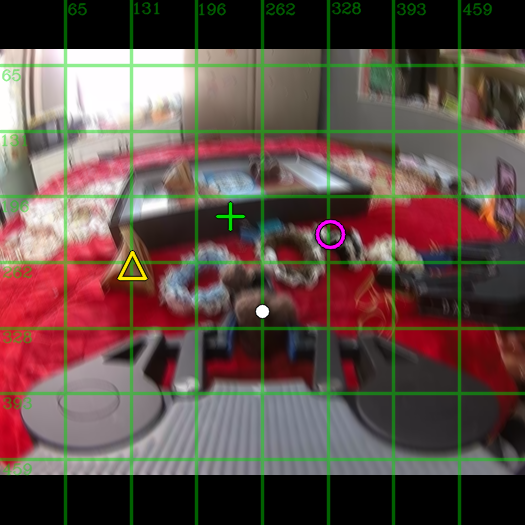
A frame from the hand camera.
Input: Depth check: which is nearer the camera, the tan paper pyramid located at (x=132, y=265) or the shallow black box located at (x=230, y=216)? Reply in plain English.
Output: Depth-wise, of the tan paper pyramid located at (x=132, y=265) and the shallow black box located at (x=230, y=216), the nearer is the tan paper pyramid.
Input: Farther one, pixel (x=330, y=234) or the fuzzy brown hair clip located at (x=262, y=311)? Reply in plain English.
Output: When pixel (x=330, y=234) and the fuzzy brown hair clip located at (x=262, y=311) are compared by camera distance, the farther is pixel (x=330, y=234).
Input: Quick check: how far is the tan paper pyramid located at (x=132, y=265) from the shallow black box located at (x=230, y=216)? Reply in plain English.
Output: Measured in 3D, the distance from the tan paper pyramid located at (x=132, y=265) to the shallow black box located at (x=230, y=216) is 4.4 inches.
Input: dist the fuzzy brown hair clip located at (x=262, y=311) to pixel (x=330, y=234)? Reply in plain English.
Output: Straight-line distance, the fuzzy brown hair clip located at (x=262, y=311) to pixel (x=330, y=234): 5.2 inches.
